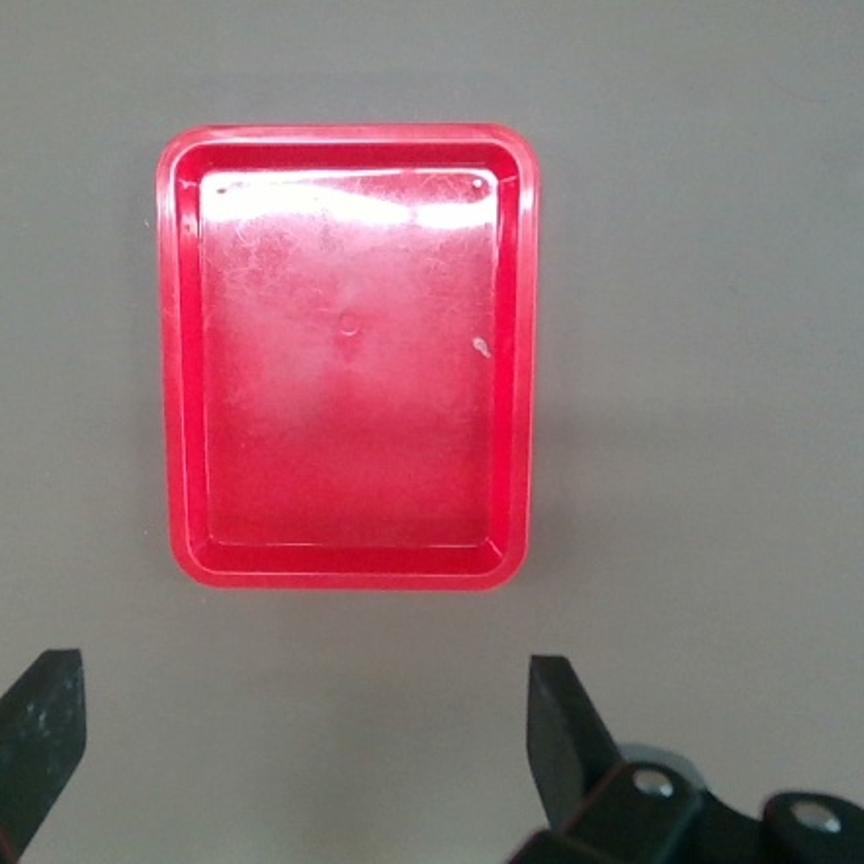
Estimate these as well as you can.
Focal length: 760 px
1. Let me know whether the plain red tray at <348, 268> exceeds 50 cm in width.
no
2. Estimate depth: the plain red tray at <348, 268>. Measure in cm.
roughly 55.5 cm
